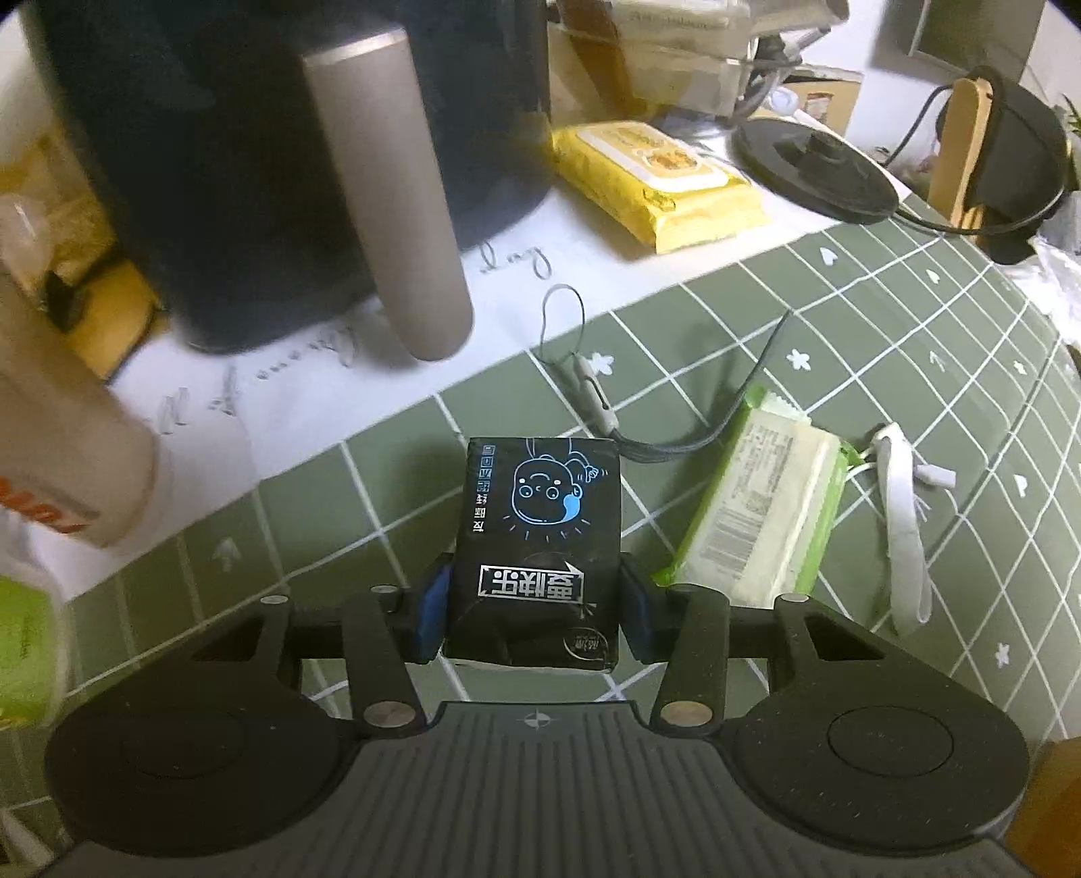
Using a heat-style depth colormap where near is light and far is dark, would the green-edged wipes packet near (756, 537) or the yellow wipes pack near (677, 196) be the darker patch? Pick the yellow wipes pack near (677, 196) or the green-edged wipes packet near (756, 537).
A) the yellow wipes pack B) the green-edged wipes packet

A

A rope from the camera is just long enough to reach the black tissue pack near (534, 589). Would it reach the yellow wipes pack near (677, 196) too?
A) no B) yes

A

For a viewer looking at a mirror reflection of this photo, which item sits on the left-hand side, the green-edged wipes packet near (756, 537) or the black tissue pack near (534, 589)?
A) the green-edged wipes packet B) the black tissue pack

A

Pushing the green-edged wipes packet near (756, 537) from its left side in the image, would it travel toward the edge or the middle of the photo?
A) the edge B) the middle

A

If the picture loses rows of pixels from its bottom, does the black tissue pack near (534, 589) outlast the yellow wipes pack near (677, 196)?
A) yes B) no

B

